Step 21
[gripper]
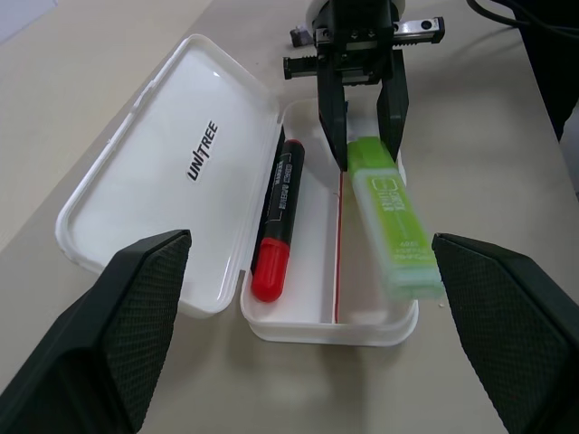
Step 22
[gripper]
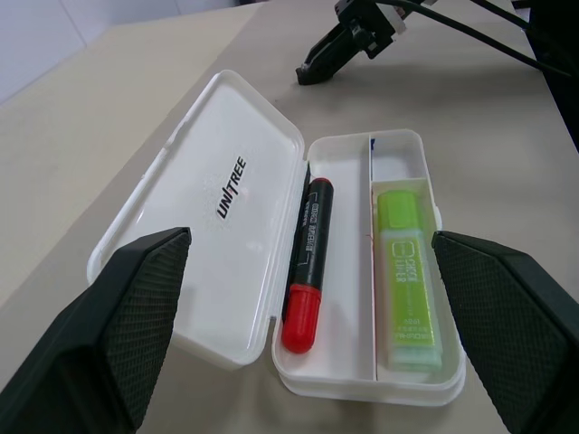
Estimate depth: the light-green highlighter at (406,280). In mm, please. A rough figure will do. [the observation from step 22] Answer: 198 millimetres
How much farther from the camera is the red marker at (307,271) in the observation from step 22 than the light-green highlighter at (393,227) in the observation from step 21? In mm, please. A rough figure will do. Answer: 40 millimetres
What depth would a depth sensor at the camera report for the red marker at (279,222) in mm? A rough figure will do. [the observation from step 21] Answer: 218 millimetres
